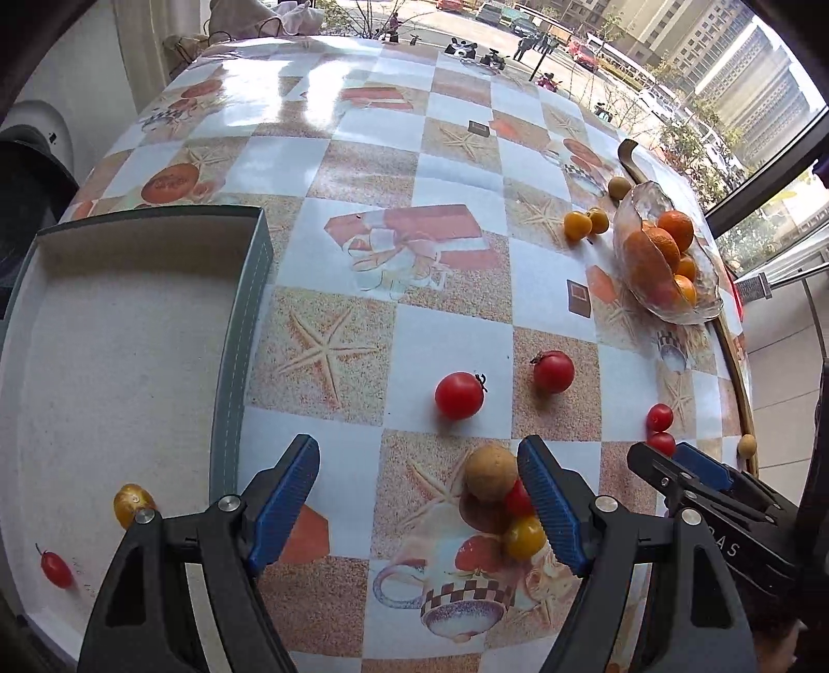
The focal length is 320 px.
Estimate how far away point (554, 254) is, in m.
0.201
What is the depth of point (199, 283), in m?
0.139
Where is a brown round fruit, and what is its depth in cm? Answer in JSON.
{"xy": [490, 470], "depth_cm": 12.9}
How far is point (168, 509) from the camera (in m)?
0.104
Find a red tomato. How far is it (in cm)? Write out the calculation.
Pixel: (459, 396)
Endpoints: (434, 396), (483, 396)
Size in the image = 483 - 434 = 49 px
Real size ≈ 2.2 cm
Depth = focal length * real size / size in the image = 320 * 2.2 / 49 = 14.4 cm
